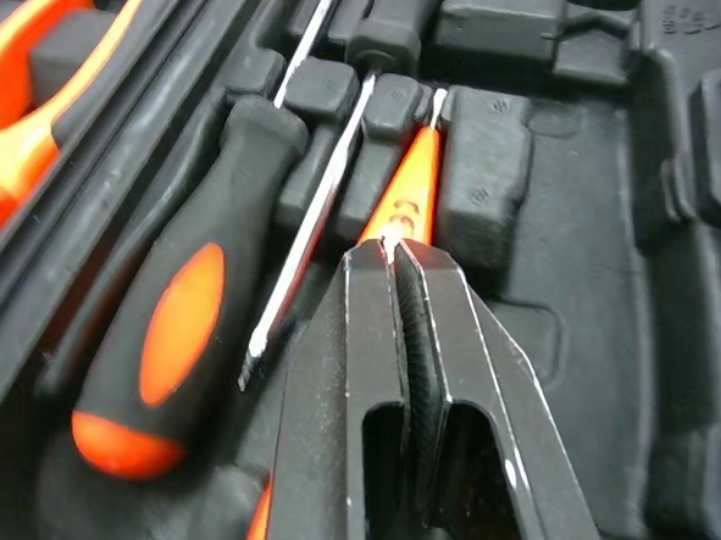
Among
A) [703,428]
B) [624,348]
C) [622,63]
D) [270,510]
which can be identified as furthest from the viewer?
[622,63]

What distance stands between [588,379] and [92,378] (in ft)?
0.34

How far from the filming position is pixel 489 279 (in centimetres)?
11.5

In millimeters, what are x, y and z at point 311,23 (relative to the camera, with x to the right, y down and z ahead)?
(-15, -77, 150)

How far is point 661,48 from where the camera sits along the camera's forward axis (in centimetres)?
12.9

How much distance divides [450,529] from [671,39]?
5.50 inches

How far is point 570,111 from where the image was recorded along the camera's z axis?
14.3 centimetres

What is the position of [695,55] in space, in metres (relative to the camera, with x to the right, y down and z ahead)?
(0.090, -0.057, 0.125)

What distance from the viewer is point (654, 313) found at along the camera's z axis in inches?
4.33

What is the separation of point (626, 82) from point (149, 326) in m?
0.14

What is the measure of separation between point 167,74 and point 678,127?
5.13 inches

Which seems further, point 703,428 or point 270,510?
point 703,428

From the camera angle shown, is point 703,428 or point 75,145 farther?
point 75,145

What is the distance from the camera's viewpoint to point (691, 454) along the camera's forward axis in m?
0.09

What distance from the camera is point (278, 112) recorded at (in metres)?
0.12

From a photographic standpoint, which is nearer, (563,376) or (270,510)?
(270,510)

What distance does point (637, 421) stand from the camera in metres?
0.10

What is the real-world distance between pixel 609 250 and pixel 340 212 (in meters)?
0.07

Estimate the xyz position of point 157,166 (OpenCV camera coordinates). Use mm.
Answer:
(-49, -25, 116)

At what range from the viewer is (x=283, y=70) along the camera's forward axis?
0.14 meters

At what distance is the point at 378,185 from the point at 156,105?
2.36 inches

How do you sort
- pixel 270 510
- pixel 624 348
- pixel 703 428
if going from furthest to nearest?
pixel 624 348 > pixel 703 428 > pixel 270 510

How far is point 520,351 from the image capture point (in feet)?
0.21
